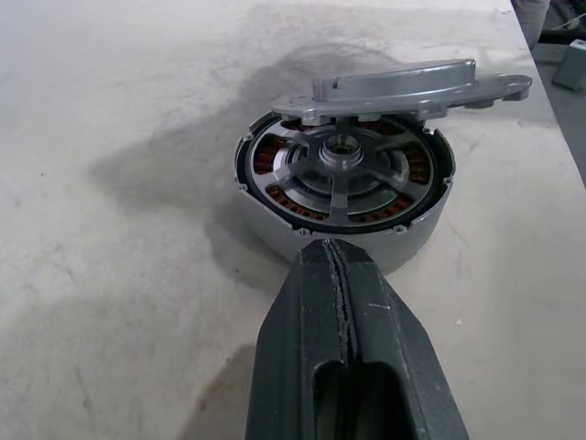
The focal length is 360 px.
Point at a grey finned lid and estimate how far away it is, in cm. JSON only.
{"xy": [419, 89], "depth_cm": 11.7}
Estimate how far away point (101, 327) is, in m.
0.137
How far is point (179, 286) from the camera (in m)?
0.148
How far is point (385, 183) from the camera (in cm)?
14.1
